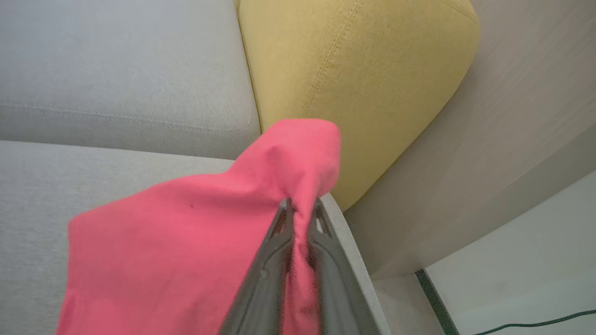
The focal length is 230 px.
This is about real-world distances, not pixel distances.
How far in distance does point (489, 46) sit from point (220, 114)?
50.1cm

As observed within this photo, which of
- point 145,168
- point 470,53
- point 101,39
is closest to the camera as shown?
point 145,168

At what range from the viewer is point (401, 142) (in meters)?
0.472

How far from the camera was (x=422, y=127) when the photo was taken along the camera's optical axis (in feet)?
1.478

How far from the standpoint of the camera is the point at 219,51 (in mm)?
635

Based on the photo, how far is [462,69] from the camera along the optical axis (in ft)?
1.210

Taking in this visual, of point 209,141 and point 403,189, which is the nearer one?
point 209,141

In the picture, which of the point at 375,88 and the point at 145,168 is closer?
the point at 145,168

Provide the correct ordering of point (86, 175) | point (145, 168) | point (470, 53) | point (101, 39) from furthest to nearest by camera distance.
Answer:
point (101, 39)
point (470, 53)
point (145, 168)
point (86, 175)

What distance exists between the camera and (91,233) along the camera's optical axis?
155 millimetres

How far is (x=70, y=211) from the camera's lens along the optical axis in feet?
0.738

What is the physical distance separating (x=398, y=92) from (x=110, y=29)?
0.667m

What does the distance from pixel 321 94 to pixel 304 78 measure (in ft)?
0.163

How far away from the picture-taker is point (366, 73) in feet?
1.129

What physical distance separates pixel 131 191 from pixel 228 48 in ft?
1.914

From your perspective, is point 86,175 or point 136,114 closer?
point 86,175

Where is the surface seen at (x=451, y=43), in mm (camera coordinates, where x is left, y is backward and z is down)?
(-232, -336, -215)

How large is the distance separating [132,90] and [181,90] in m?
0.085

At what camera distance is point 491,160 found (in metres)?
0.382

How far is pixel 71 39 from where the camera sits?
1.464ft

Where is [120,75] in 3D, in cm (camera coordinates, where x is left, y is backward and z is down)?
(33.7, -42.2, -21.0)

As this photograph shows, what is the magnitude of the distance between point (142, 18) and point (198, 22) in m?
0.176

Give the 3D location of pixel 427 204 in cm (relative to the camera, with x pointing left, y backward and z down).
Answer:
(-28.5, -50.3, 4.2)
